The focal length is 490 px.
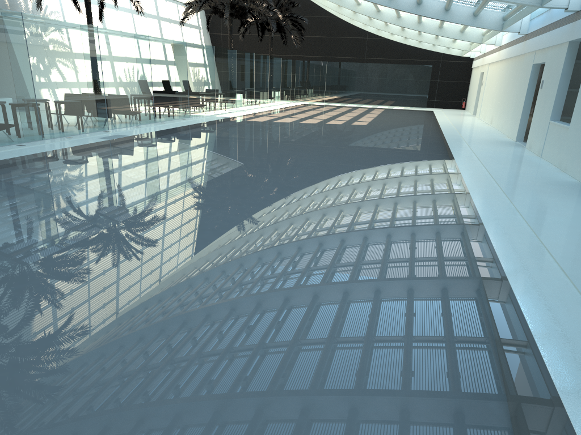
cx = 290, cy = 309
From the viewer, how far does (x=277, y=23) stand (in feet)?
104

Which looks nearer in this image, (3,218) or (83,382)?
(83,382)

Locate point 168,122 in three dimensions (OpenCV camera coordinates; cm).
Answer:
(-423, -650, 1719)

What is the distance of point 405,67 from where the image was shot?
32992 mm

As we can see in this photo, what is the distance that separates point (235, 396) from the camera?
2.82 metres

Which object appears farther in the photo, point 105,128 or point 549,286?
point 105,128

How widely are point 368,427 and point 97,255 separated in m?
3.42

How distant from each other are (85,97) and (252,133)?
4.82 metres

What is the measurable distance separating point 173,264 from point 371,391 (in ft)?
8.42

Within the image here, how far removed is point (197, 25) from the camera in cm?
3437

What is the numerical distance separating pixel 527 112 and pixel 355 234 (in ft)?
42.7

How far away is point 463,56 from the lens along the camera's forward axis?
109ft

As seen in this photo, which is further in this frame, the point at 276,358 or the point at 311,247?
the point at 311,247

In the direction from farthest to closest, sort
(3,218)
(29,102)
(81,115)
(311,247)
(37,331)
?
(81,115) > (29,102) > (3,218) > (311,247) > (37,331)

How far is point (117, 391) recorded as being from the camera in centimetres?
282

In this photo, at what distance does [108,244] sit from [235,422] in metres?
3.27

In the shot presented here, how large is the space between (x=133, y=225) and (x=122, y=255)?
3.48ft

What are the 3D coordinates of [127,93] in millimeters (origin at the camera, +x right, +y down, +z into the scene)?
(-4945, -6589, 15048)

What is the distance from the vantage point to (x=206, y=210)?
6.62 m

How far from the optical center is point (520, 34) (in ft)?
54.2

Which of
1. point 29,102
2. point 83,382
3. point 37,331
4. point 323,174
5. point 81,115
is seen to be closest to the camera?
point 83,382

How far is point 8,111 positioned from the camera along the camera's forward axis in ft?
35.2

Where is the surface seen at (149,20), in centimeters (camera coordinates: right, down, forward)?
(-804, -1650, 2821)
